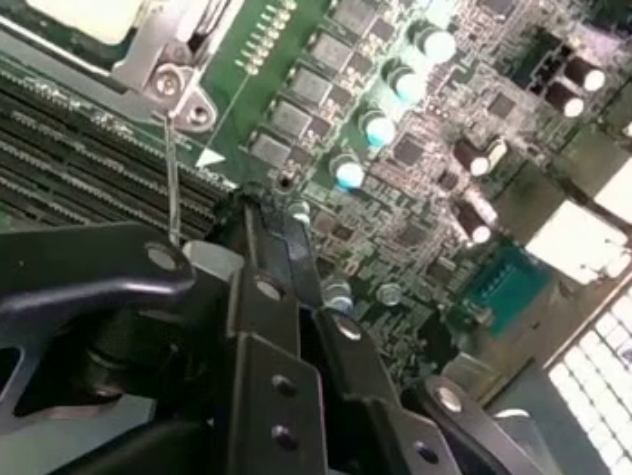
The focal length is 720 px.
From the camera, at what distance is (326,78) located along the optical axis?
199 mm

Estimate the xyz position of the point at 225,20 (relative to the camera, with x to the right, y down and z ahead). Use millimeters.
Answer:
(-24, -56, 189)

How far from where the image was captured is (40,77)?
0.630 ft

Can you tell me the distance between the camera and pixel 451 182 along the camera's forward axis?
0.22m

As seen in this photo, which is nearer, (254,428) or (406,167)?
(254,428)

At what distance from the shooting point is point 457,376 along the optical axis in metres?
0.23

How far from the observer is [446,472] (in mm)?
95

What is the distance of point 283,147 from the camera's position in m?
0.20

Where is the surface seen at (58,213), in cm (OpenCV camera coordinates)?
(-7.8, -0.8, 21.0)

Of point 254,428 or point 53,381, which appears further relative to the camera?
point 53,381

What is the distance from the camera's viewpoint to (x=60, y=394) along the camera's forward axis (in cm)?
10.4

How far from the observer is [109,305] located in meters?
0.10

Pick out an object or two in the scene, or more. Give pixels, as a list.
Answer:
- thin wire lever [172, 180]

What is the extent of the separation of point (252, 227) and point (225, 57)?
6.9cm

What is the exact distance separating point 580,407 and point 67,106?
0.16 meters

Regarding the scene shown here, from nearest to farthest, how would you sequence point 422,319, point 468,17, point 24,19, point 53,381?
point 53,381 < point 24,19 < point 468,17 < point 422,319

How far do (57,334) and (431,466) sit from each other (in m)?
0.06

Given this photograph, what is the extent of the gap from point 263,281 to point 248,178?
9.5cm
